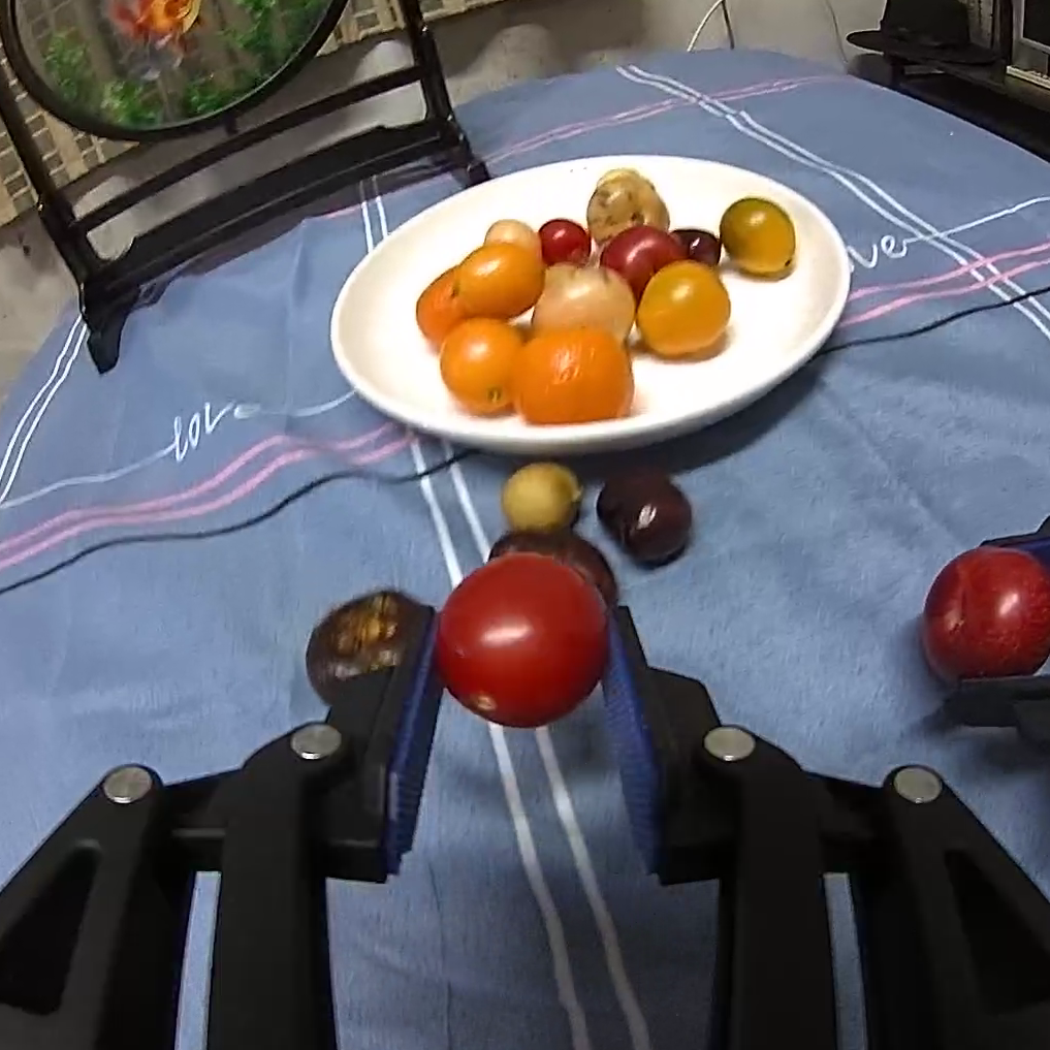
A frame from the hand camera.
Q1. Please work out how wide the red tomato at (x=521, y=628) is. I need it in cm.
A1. 3.1 centimetres.

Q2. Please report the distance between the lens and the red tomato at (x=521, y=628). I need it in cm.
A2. 10.2 centimetres.

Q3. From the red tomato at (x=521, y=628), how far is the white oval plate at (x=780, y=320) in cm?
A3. 22.7 centimetres.

